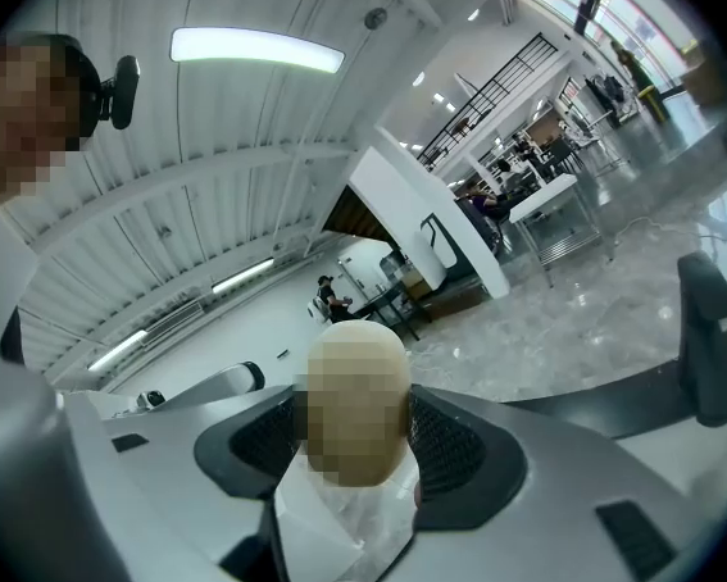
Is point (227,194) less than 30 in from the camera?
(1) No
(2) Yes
(1) No
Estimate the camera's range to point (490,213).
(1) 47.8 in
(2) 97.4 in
(2) 97.4 in
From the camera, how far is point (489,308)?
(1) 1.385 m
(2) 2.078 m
(2) 2.078 m
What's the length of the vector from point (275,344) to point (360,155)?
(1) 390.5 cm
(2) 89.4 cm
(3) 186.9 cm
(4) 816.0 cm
(1) 390.5 cm
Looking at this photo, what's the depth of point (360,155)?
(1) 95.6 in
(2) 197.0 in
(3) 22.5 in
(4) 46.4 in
(1) 95.6 in
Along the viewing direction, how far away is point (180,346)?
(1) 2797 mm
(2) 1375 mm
(1) 2797 mm
